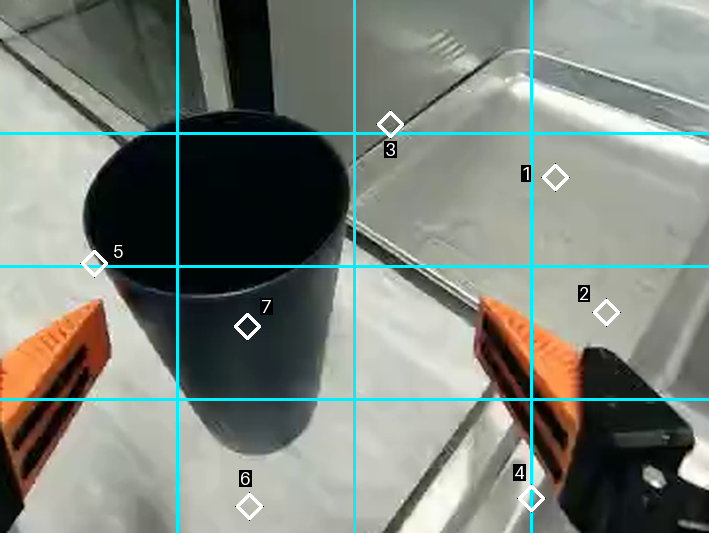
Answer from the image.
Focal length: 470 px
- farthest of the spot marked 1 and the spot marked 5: The spot marked 1
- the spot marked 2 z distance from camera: 332 mm
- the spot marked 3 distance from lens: 382 mm
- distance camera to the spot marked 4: 268 mm
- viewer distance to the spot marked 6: 252 mm
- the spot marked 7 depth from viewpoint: 143 mm
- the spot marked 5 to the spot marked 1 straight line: 379 mm
